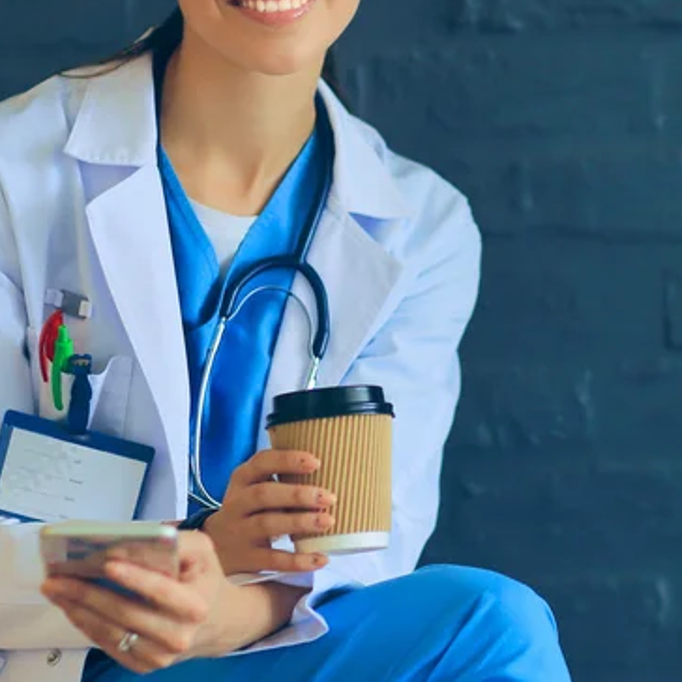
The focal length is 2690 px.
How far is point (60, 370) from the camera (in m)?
1.700
